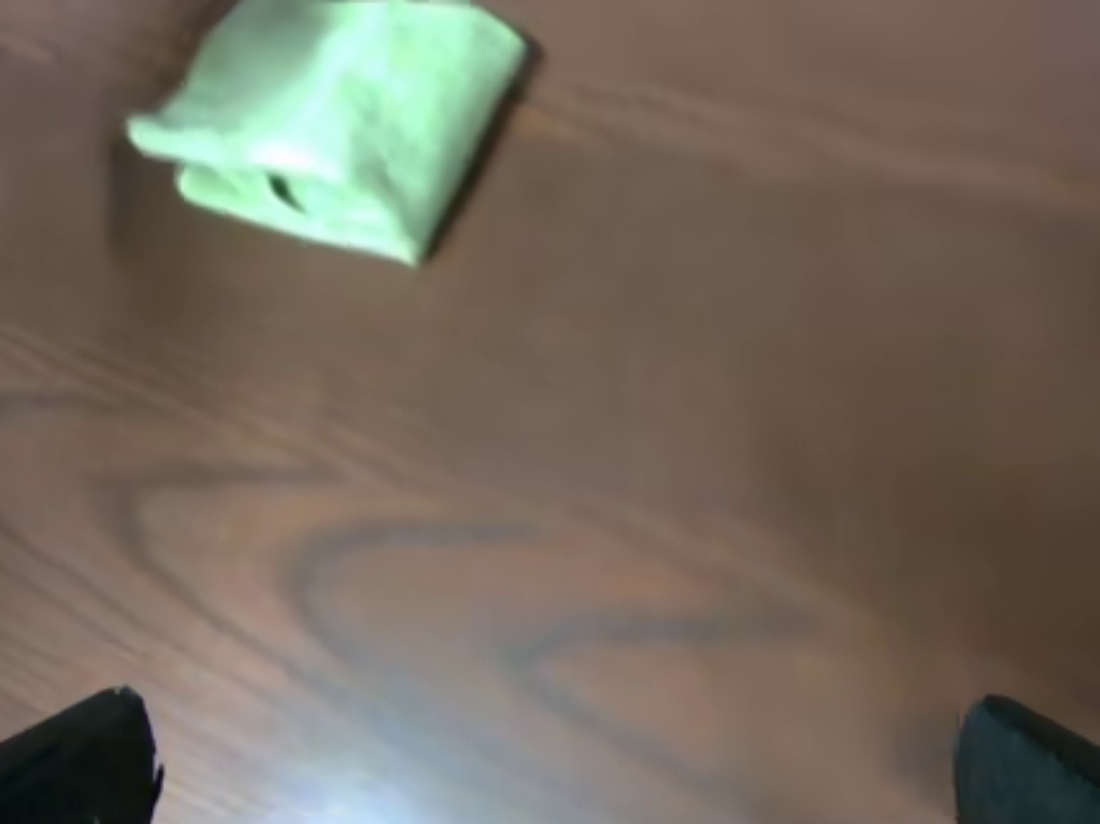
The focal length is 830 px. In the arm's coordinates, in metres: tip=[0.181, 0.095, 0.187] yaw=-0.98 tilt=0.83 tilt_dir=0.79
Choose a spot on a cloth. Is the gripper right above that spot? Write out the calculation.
Cloth: at (338, 126)
Going straight down, the gripper lands at: (672, 779)
Gap right in the image ≈ -0.120 m
Gap up in the image ≈ 0.248 m
Image right, in the arm's axes = (cos(yaw), sin(yaw)) = (cos(-0.98), sin(-0.98)) = (0.557, -0.830)
Image up, in the arm's axes = (-sin(yaw), cos(yaw)) = (0.830, 0.557)
Move = gap right * image right + gap up * image up = -0.120 * (0.557, -0.830) + 0.248 * (0.830, 0.557) = (0.139, 0.238) m
Goal = tip + move = (0.181, 0.095) + (0.139, 0.238) = (0.320, 0.333) m
Distance to move = sqrt(0.139^2 + 0.238^2) = 0.276 m
Lined up (within 0.02 m)? 0.276 >= 0.02, so no
